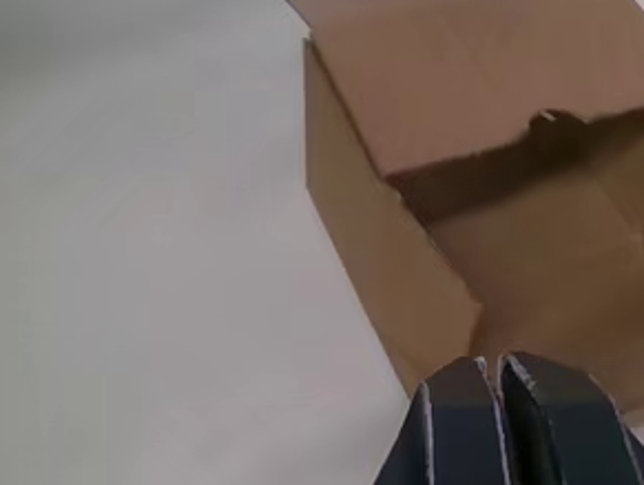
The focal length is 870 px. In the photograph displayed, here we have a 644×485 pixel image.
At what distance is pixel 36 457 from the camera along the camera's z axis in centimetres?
26.8

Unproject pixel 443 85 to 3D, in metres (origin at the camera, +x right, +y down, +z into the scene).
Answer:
(0.035, -0.044, 0.252)

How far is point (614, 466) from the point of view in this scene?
0.221 ft

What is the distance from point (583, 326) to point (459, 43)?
0.324ft

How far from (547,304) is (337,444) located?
85 millimetres

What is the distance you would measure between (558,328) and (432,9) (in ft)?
0.357

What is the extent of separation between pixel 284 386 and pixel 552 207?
11.6 centimetres

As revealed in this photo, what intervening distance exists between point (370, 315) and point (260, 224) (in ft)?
0.189

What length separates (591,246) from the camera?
0.298 m

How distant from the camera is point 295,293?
0.300 m

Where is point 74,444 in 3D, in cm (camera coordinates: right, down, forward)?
(-7.5, 6.2, 27.0)

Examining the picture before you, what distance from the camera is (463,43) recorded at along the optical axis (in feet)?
0.863

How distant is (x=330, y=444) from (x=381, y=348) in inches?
1.48

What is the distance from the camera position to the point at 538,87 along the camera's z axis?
248 mm

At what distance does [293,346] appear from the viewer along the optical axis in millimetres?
287

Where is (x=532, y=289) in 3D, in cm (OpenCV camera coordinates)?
(7.1, 1.6, 29.0)

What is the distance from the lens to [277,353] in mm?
285

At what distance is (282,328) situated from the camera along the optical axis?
0.954 feet
